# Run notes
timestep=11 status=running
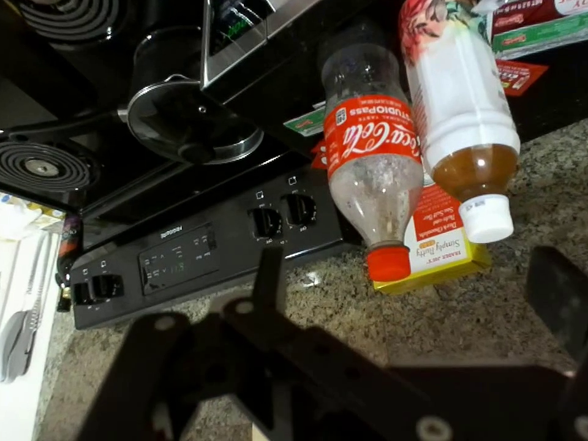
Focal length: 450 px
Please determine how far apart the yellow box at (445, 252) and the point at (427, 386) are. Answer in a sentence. The vector from the yellow box at (445, 252) to the point at (427, 386) has a length of 44.5 cm.
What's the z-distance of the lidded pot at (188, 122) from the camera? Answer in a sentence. The range from the camera to the lidded pot at (188, 122) is 69.7 cm.
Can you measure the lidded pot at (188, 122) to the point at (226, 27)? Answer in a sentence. From the lidded pot at (188, 122) to the point at (226, 27) it is 25.1 cm.
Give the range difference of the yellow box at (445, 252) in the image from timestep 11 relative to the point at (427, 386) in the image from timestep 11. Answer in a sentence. The additional distance from the camera to the yellow box at (445, 252) in the image from timestep 11, beyond the point at (427, 386) in the image from timestep 11, is 42.0 cm.
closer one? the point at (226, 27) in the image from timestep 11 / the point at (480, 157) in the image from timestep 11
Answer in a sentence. Out of the point at (226, 27) in the image from timestep 11 and the point at (480, 157) in the image from timestep 11, closest to the camera is the point at (480, 157) in the image from timestep 11.
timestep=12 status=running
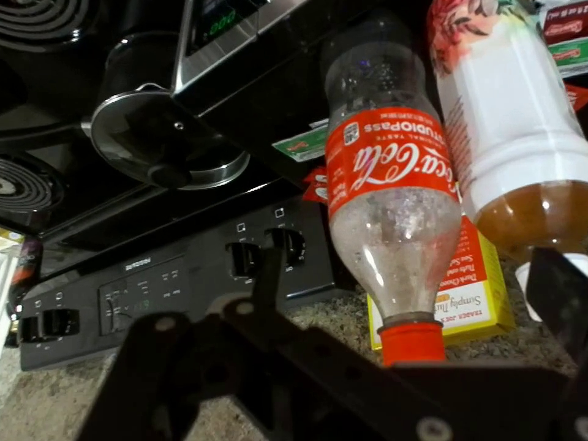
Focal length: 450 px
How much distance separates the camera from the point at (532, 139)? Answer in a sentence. The camera is separated from the point at (532, 139) by 20.1 cm.
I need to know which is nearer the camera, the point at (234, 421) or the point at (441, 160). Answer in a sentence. The nearer to the camera, of the point at (234, 421) and the point at (441, 160), is the point at (441, 160).
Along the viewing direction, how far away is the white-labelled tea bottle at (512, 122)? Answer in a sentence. The white-labelled tea bottle at (512, 122) sits 21.0 cm from the camera.
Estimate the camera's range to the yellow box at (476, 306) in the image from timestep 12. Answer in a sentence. The yellow box at (476, 306) in the image from timestep 12 has a depth from the camera of 40.6 cm.
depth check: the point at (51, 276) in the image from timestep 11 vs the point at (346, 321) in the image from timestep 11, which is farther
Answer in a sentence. Of the point at (51, 276) in the image from timestep 11 and the point at (346, 321) in the image from timestep 11, the more remote from the camera is the point at (51, 276) in the image from timestep 11.
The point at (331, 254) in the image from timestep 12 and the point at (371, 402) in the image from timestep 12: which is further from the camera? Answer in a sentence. Seen from the camera, of the point at (331, 254) in the image from timestep 12 and the point at (371, 402) in the image from timestep 12 the further one is the point at (331, 254) in the image from timestep 12.
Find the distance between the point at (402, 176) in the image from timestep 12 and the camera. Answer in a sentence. The distance between the lens and the point at (402, 176) in the image from timestep 12 is 22.1 cm.
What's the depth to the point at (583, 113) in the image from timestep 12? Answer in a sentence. The point at (583, 113) in the image from timestep 12 sits 37.6 cm from the camera.
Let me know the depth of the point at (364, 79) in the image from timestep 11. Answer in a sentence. The point at (364, 79) in the image from timestep 11 sits 34.2 cm from the camera.
